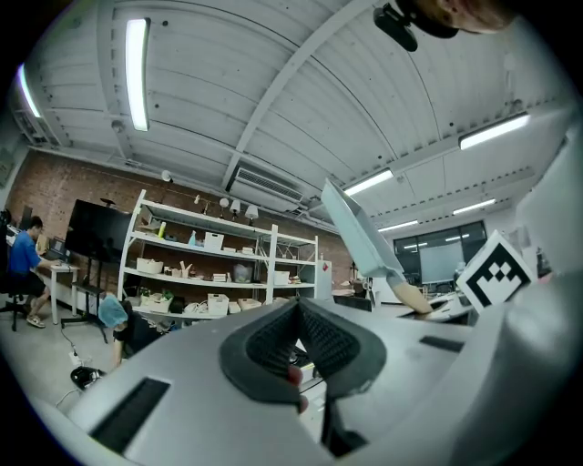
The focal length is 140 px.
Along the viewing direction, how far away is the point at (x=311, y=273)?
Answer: About 109.3 inches.
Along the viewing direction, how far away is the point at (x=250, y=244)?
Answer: About 104.8 inches.
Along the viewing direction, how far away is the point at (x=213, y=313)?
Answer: About 58.6 inches.
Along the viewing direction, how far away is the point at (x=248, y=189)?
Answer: About 91.4 inches.
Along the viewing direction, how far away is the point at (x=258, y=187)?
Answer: About 91.3 inches.
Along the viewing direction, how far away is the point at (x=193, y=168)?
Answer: About 85.3 inches.
